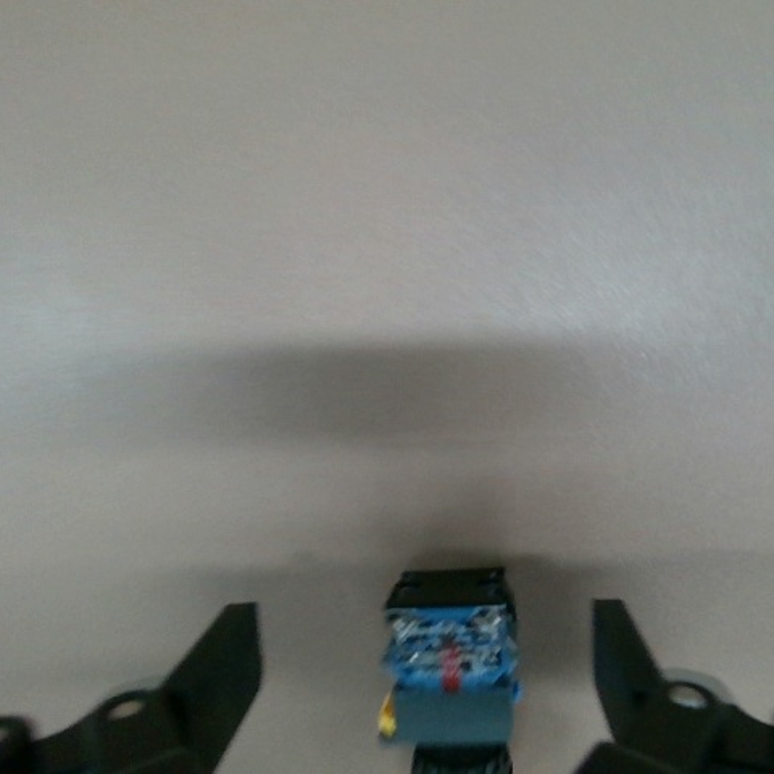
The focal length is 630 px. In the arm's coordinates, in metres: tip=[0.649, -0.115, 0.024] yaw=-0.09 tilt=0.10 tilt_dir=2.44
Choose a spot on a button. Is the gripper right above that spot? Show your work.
Button: pixel (449, 661)
Spot straight below the gripper: (425, 616)
Gap right in the image: about 0.006 m
Gap up in the image: about -0.012 m
Image right, in the arm's axes = (cos(yaw), sin(yaw)) = (cos(-0.09), sin(-0.09)) = (0.996, -0.090)
Image up, in the arm's axes = (-sin(yaw), cos(yaw)) = (0.090, 0.996)
Move = gap right * image right + gap up * image up = 0.006 * (0.996, -0.090) + (-0.012) * (0.090, 0.996) = (0.005, -0.012) m
Target = tip + move = (0.649, -0.115) + (0.005, -0.012) = (0.654, -0.127) m
Length of the move = sqrt(0.005^2 + (-0.012)^2) = 0.013 m
Lined up (within 0.02 m)? 0.013 < 0.02, so yes
